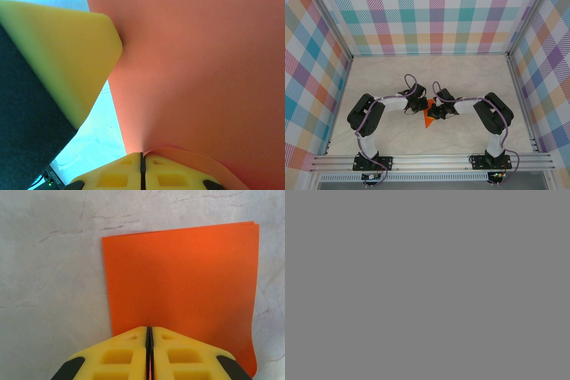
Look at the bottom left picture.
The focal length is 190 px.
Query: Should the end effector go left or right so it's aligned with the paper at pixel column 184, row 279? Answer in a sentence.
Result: To reach the paper at pixel column 184, row 279, the hand has to go right.
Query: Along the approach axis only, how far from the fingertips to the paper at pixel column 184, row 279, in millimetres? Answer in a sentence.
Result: The approach-axis offset between the TCP and the paper at pixel column 184, row 279 is 17 millimetres.
